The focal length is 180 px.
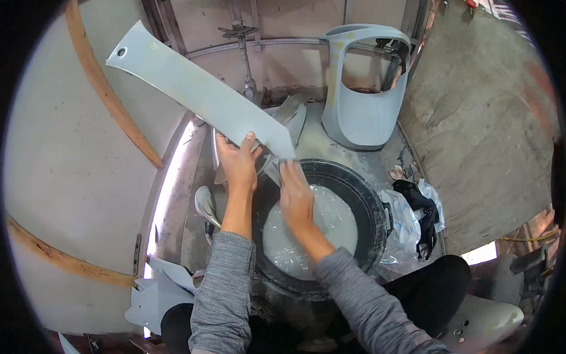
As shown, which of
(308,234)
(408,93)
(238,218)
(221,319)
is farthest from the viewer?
(408,93)

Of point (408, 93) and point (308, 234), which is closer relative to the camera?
point (308, 234)

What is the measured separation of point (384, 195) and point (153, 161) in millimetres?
1133

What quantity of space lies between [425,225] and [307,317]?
2.030 feet

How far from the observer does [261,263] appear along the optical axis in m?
0.514

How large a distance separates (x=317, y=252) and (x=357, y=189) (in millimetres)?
368

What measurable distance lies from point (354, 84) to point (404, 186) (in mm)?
811

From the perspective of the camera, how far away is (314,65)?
971mm

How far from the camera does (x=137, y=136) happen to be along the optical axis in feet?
2.113

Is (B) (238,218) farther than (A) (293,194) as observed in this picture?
No

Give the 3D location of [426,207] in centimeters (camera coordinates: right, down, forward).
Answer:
(60.8, 12.4, 60.0)

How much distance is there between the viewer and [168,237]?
73.2 cm

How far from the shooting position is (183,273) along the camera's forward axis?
1.936ft

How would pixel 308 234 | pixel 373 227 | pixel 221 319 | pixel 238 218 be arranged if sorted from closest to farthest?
pixel 221 319 → pixel 238 218 → pixel 308 234 → pixel 373 227

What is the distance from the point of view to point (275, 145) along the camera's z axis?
0.394m

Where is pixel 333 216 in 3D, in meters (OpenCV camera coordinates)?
(0.190, 0.149, 0.662)

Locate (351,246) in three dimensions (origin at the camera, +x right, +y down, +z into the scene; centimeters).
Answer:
(24.7, 25.1, 60.2)

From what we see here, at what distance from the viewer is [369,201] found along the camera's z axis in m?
0.578

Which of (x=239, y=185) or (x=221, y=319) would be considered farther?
(x=239, y=185)

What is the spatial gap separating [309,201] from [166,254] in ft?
2.426

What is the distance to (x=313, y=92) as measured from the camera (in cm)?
112.1

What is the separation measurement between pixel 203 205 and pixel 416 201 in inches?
36.22

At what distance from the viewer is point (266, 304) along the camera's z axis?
0.549m
